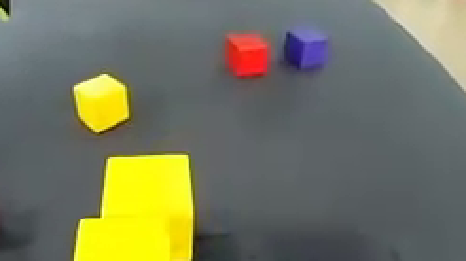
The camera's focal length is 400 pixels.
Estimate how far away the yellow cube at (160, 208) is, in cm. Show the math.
Physical span: about 3.1 cm
Opposite edges: (101, 208), (194, 208)
Span in pixels = 194 - 101 = 93 px
Distance from the camera = focal length * physical span / span in pixels = 400 * 3.1 / 93 = 13.3 cm
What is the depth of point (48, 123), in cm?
31.4
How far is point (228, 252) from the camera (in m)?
0.22
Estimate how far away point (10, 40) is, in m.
0.45
